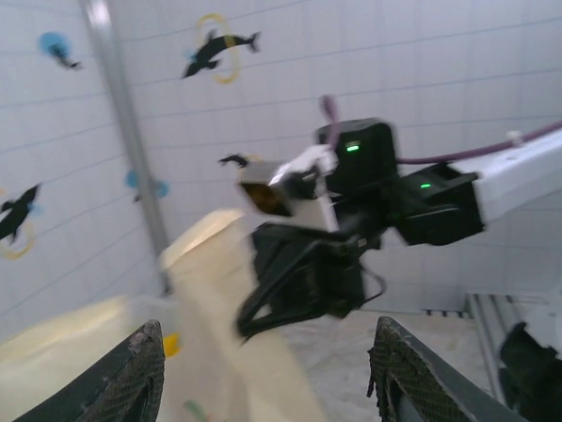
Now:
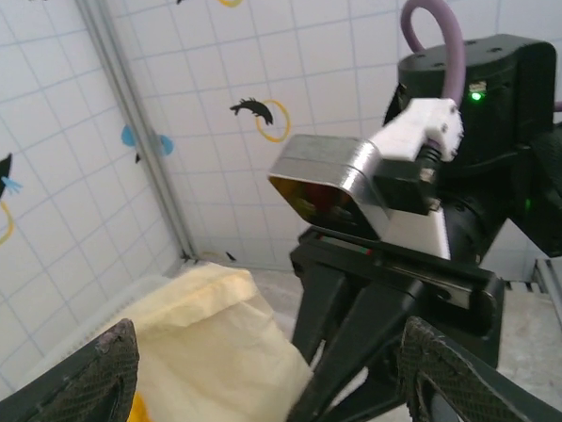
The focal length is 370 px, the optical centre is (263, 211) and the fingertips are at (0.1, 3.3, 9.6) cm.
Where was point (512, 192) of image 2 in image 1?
[388, 208]
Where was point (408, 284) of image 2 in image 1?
[310, 242]
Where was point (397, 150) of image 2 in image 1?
[299, 167]
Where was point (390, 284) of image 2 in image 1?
[300, 241]
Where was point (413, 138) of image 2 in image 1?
[306, 161]
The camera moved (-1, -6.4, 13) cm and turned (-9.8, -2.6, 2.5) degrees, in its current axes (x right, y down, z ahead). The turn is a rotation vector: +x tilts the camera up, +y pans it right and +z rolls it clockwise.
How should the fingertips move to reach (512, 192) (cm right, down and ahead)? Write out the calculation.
In image 1: (388, 208)
Lens distortion: small
Without the rotation = (388, 208) rotated by (9.8, 2.6, -2.5) degrees = (408, 137)
Parallax in x = 408 - 512 = -104 px
Pixels from centre = 408 - 263 = 145 px
Depth = (focal length × move right - pixels from centre × move ahead) / parallax = (370 × (-1) - 145 × 13) / (-104) = (-370 - 1885) / (-104) = -2255 / (-104) = 21.7 cm
Right of the camera ≈ 14.8 cm
Down from the camera ≈ -1.1 cm
Offset = (right, down, depth) - fingertips = (14.8, -1.1, 21.7) - (0.1, 3.3, 9.6) = (14.7, -4.4, 12.1) cm
Is that point where the fingertips would close? no
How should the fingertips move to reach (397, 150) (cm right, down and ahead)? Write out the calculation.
In image 1: (299, 167)
Lens distortion: small
Without the rotation = (299, 167) rotated by (9.8, 2.6, -2.5) degrees = (314, 98)
Parallax in x = 314 - 397 = -83 px
Pixels from centre = 314 - 263 = 51 px
Depth = (focal length × move right - pixels from centre × move ahead) / parallax = (370 × (-1) - 51 × 13) / (-83) = (-370 - 663) / (-83) = -1033 / (-83) = 12.4 cm
Right of the camera = (x - centre x) × depth / focal length = (397 - 263) × 12.4 / 370 = 4.5 cm
Down from the camera = (y - centre y) × depth / focal length = (150 - 211) × 12.4 / 370 = -2.0 cm
Offset = (right, down, depth) - fingertips = (4.5, -2.0, 12.4) - (0.1, 3.3, 9.6) = (4.4, -5.3, 2.8) cm
Is that point where the fingertips would close? no
